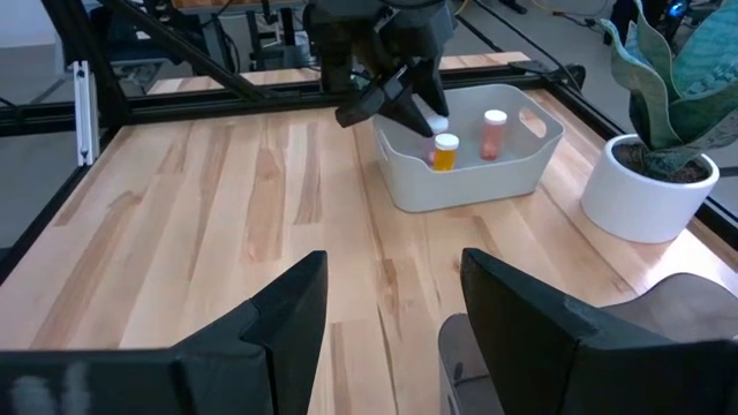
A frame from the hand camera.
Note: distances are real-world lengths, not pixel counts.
Q: Straight-line distance, the point at 66,128 to the point at 65,205? Tell me briefly.
A: Around 0.235 m, point to point.
Q: What is the direct line distance between the point at 600,263 and the point at 254,54? Answer in a sentence.
A: It comes to 2.734 m.
Q: I'd like the distance from the camera to the point at 618,240. Tell me briefly.
A: 0.381 m from the camera.
Q: Okay, the point at 600,263 versus the point at 362,160: which one's closer to the camera? Tell me briefly.
A: Closer: the point at 600,263
Q: Depth estimate for the point at 450,258, please. Answer in a sentence.
A: The camera is 0.373 m from the point at 450,258.
Q: How much extra depth does the point at 254,54 have over the point at 65,205? Tell me briefly.
A: Approximately 2.181 m.
